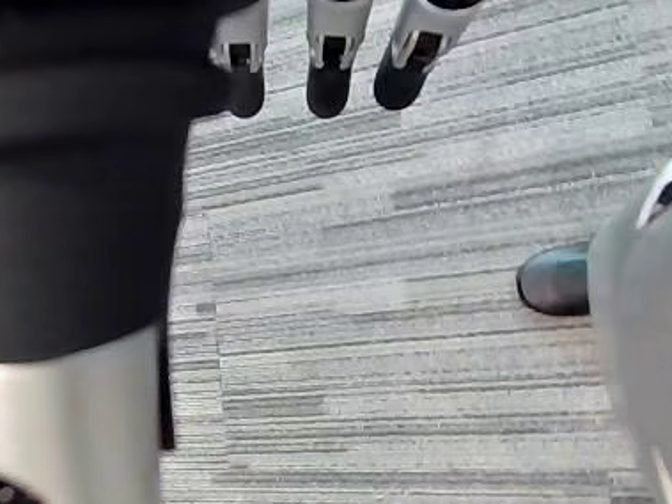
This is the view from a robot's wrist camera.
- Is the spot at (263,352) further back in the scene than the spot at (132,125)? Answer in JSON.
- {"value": true}
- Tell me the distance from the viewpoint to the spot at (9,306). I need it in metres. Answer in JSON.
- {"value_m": 0.045}
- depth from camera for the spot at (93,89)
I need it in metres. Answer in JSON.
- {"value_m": 0.042}
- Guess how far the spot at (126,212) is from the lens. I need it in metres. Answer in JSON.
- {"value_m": 0.050}
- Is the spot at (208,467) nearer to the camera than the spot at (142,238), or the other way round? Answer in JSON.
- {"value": "spot at (142,238)"}
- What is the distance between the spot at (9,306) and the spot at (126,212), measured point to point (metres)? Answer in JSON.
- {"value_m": 0.014}
